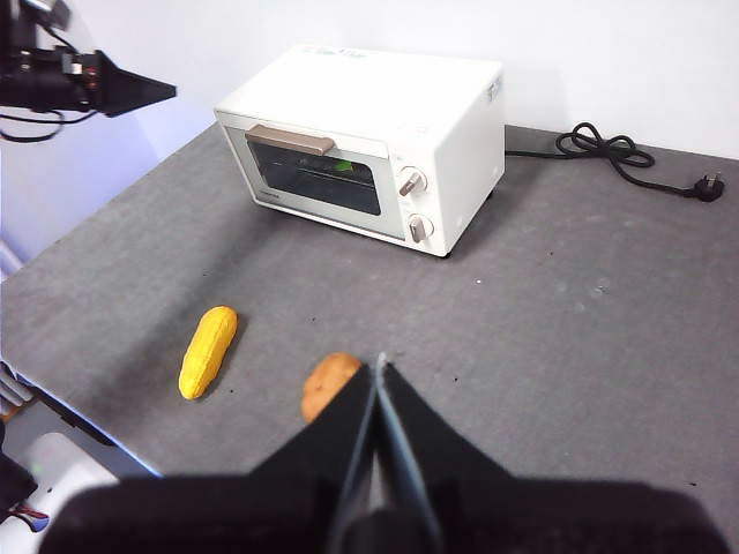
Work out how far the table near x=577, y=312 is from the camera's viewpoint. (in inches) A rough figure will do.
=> 25 in
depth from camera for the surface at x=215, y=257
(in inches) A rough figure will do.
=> 33 in
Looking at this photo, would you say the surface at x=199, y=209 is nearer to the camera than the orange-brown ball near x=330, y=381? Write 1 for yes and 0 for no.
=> 0
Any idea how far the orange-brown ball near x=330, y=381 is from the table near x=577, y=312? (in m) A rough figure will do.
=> 0.31 m
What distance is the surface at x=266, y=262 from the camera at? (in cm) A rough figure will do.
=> 81 cm
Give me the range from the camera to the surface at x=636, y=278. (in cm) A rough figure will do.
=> 66 cm
